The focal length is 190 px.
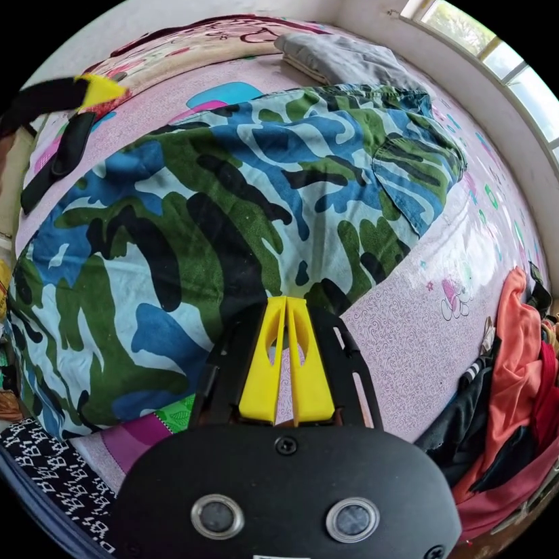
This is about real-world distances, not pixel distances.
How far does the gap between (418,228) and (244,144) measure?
10.09 inches

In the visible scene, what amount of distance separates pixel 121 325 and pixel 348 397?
254mm

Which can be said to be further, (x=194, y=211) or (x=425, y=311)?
(x=425, y=311)

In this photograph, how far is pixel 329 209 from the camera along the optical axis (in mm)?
220

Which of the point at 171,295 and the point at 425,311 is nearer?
the point at 171,295

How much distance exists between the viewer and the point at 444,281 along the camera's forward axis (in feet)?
0.921

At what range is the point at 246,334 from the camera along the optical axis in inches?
3.44

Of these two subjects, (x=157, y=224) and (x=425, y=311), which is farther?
(x=425, y=311)

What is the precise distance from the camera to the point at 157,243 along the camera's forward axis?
8.01 inches

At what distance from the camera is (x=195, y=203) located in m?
0.211

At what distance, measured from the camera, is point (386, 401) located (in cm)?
22.8

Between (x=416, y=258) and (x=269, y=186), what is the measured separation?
0.260 m

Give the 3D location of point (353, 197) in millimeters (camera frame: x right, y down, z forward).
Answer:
(93, -106, 224)

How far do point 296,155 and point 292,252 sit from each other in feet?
0.451

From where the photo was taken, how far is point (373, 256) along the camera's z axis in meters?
0.216

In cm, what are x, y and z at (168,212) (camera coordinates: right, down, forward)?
(-13.5, -8.4, 20.7)

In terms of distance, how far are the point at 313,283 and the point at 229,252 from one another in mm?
103

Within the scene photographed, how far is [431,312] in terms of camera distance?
26.5 cm

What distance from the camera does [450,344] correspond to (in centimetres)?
26.3

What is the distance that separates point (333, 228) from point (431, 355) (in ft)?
0.913

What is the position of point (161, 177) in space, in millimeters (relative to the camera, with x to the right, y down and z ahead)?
(-154, -138, 207)
